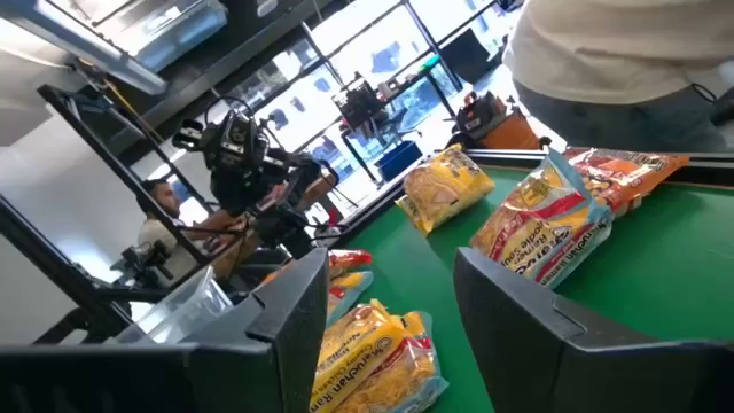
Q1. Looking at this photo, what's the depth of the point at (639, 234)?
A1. about 0.33 metres

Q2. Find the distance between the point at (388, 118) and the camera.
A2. about 3.76 metres

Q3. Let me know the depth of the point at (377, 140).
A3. about 3.76 metres

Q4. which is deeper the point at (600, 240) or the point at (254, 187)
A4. the point at (254, 187)

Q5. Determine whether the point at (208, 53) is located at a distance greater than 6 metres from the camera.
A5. no

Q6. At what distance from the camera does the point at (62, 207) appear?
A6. about 3.18 metres

